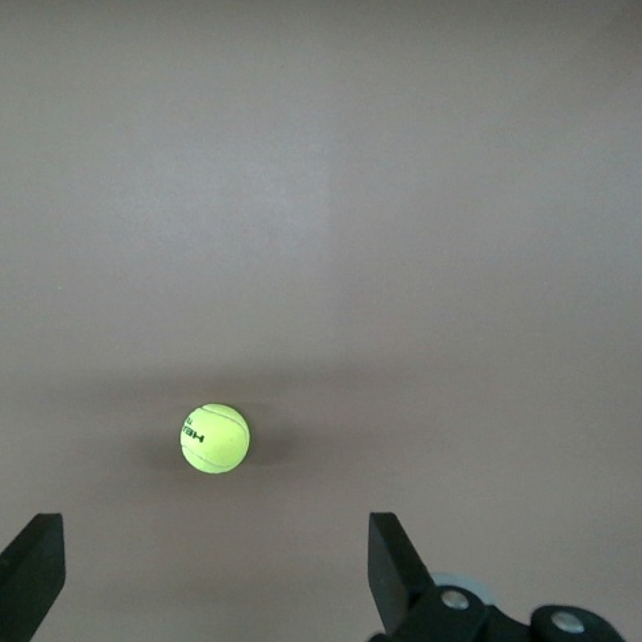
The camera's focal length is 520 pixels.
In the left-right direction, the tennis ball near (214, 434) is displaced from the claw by 0.023 m left.
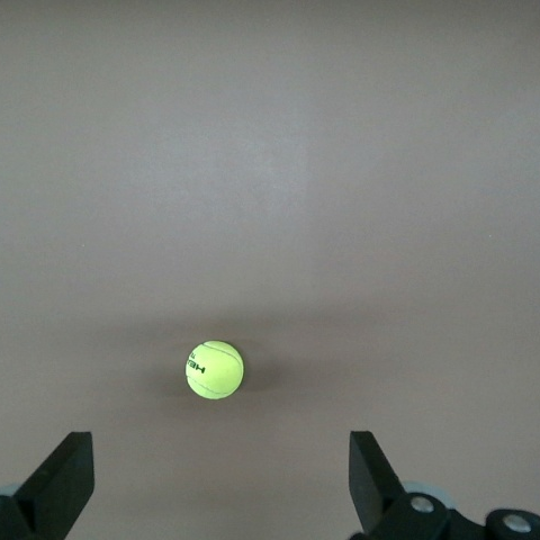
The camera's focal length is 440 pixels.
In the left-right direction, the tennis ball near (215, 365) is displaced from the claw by 0.028 m left.
